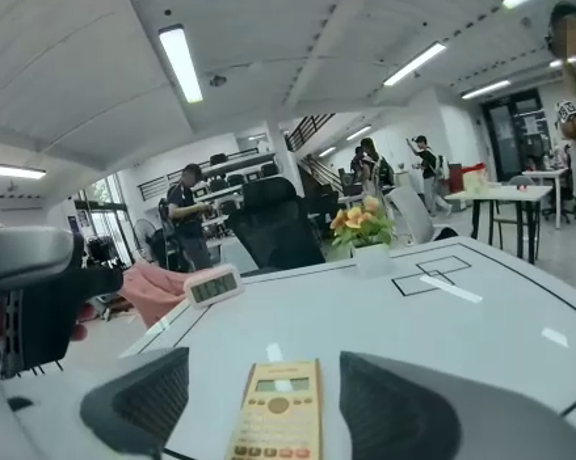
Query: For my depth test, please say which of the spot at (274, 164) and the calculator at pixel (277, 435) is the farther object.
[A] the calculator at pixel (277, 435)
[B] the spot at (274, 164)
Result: [B] the spot at (274, 164)
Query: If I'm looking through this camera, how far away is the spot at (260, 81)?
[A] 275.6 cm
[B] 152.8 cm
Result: [A] 275.6 cm
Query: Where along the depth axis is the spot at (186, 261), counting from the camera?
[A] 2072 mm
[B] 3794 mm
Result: [A] 2072 mm
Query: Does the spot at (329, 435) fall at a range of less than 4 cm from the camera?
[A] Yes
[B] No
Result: [B] No
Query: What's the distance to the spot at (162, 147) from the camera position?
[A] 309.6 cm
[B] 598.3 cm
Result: [A] 309.6 cm
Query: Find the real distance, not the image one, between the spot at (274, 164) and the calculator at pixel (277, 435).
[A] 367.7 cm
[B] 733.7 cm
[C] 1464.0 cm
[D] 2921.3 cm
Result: [A] 367.7 cm
